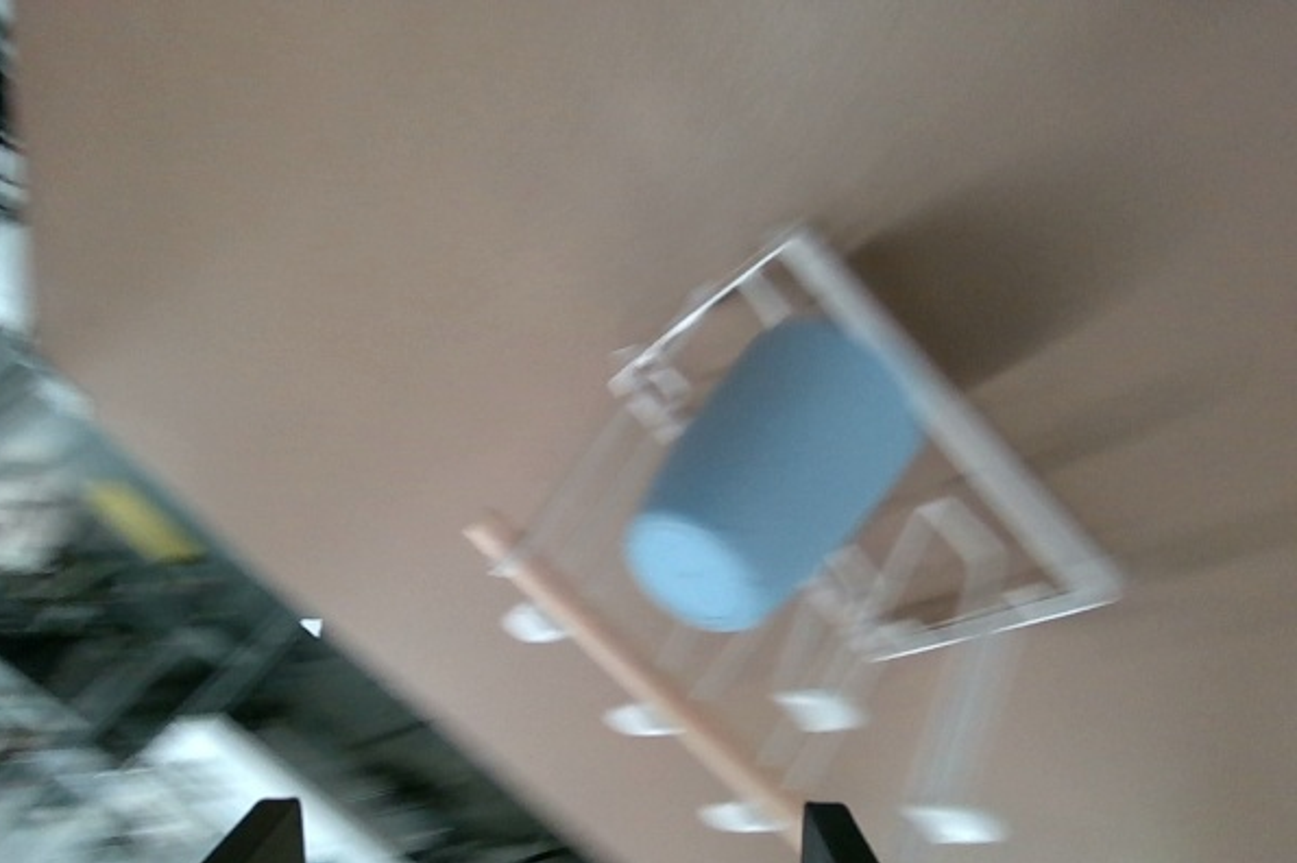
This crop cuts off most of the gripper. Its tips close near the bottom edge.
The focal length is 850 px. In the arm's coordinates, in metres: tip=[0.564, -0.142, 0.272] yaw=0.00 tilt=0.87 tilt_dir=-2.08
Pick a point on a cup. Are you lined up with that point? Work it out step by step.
Cup: pixel (774, 471)
Going straight down, the gripper lands at: (922, 236)
Error right in the image ≈ -0.007 m
Error up in the image ≈ -0.020 m
Image right, in the arm's axes = (cos(yaw), sin(yaw)) = (cos(0.00), sin(0.00)) = (1.000, 0.000)
Image up, in the arm's axes = (-sin(yaw), cos(yaw)) = (0.000, 1.000)
Move = error right × image right + error up × image up = -0.007 × (1.000, 0.000) + (-0.020) × (0.000, 1.000) = (-0.007, -0.020) m
Target = tip + move = (0.564, -0.142) + (-0.007, -0.020) = (0.557, -0.162) m
Length of the move = √((-0.007)² + (-0.020)²) = 0.021 m
Lined up (within 0.02 m)? 0.021 ≥ 0.02, so no
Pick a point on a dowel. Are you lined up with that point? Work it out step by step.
Dowel: pixel (633, 674)
Going straight down, the gripper lands at: (922, 236)
Error right in the image ≈ -0.036 m
Error up in the image ≈ -0.100 m
Image right, in the arm's axes = (cos(yaw), sin(yaw)) = (cos(0.00), sin(0.00)) = (1.000, 0.000)
Image up, in the arm's axes = (-sin(yaw), cos(yaw)) = (0.000, 1.000)
Move = error right × image right + error up × image up = -0.036 × (1.000, 0.000) + (-0.100) × (0.000, 1.000) = (-0.036, -0.100) m
Target = tip + move = (0.564, -0.142) + (-0.036, -0.100) = (0.528, -0.242) m
Length of the move = √((-0.036)² + (-0.100)²) = 0.106 m
Lined up (within 0.02 m)? 0.106 ≥ 0.02, so no
